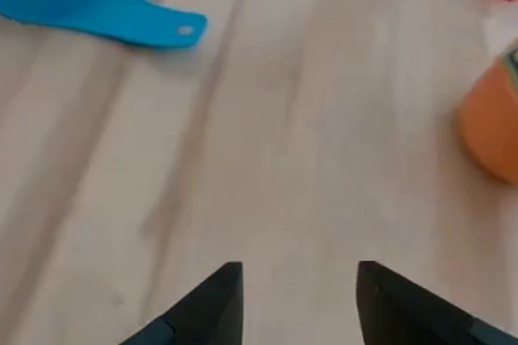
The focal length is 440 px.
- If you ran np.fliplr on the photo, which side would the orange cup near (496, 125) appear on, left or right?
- left
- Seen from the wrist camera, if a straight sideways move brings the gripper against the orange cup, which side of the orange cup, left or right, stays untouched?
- right
